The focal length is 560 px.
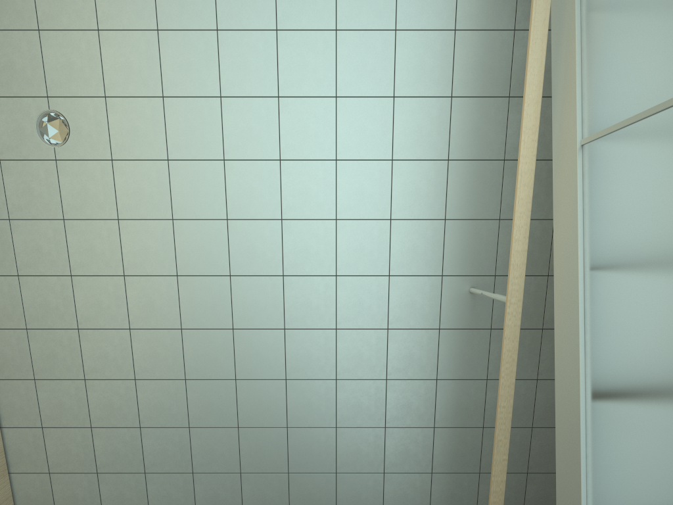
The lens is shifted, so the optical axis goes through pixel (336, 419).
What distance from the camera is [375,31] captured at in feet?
9.95

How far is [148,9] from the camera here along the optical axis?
9.85 feet

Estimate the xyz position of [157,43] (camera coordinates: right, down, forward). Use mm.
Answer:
(-977, -2055, 3047)

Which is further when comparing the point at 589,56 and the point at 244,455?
the point at 244,455

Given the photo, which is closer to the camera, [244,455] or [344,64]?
[344,64]

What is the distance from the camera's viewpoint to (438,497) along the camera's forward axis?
3.82m

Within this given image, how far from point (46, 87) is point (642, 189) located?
313cm

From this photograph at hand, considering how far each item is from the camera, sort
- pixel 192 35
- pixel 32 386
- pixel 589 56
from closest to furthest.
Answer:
pixel 589 56
pixel 192 35
pixel 32 386

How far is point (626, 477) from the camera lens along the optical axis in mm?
1827

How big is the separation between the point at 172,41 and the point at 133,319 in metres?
1.55

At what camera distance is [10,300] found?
3.44m

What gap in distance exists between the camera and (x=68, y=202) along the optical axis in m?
3.28

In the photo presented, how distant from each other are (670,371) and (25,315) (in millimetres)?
3479

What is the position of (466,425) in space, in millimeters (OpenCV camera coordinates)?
(854, 40, 3673)

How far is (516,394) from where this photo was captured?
11.9 ft

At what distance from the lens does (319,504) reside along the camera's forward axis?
3.84 m

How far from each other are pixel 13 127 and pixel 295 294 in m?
1.83

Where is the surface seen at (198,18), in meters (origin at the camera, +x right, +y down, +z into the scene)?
(-0.75, -2.17, 3.01)

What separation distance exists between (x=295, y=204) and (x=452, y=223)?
94 cm

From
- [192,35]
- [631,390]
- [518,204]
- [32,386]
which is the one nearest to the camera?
[631,390]

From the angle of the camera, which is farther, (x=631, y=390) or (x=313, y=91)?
(x=313, y=91)

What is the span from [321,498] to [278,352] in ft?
3.39

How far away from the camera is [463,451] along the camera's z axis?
3.73 metres
